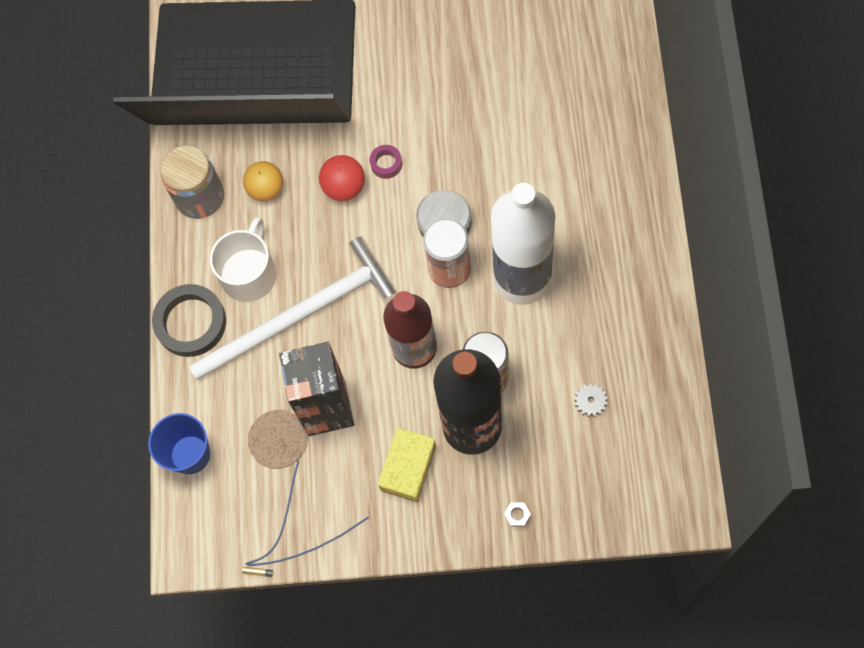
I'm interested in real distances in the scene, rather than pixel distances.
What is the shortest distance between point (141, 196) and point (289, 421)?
3.489ft

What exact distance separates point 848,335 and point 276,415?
127.5 centimetres

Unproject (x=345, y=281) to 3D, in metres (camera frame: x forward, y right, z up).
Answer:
(2.066, -0.132, 0.065)

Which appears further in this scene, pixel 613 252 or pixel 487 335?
pixel 613 252

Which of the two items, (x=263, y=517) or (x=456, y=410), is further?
(x=263, y=517)

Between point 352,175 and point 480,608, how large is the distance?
37.13 inches

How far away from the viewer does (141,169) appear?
2930 mm

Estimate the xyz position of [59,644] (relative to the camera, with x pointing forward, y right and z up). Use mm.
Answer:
(2610, -716, -615)

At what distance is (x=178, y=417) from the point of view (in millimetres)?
1961

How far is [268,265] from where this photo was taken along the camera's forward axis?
204.2 cm

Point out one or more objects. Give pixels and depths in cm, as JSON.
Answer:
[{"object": "can", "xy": [447, 253], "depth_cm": 196.7}, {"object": "hammer", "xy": [304, 309], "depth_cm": 205.6}]

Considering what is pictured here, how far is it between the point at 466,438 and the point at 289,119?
609 millimetres

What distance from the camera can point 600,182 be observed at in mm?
2122

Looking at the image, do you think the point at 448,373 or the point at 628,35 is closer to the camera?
the point at 448,373

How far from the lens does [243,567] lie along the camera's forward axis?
1.950 metres

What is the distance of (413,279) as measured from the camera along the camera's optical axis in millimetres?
2088

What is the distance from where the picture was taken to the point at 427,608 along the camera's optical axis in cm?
259.1

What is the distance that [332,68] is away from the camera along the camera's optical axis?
7.221 feet
